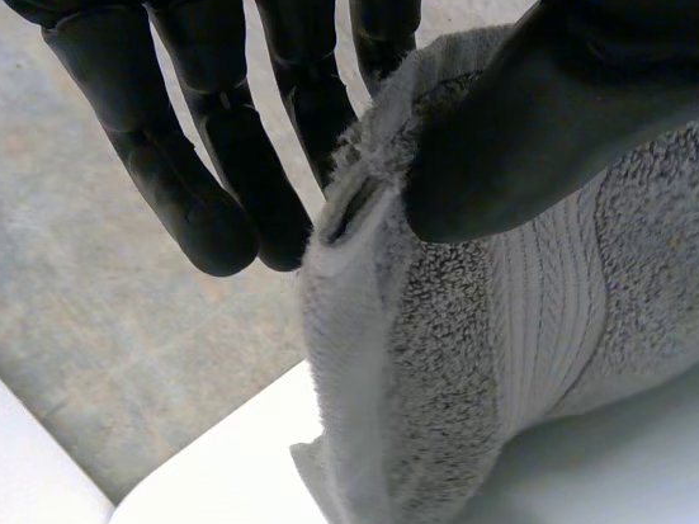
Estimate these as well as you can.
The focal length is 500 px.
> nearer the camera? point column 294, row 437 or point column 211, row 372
Point column 294, row 437
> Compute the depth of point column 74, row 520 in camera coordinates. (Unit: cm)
52.9cm
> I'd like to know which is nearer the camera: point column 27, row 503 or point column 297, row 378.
Point column 27, row 503
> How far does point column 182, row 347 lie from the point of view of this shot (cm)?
63.9cm
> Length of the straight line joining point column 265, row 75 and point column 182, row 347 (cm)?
36.4cm
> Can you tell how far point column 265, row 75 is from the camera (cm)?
64.5cm
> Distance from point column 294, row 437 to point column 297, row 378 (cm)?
15.0cm
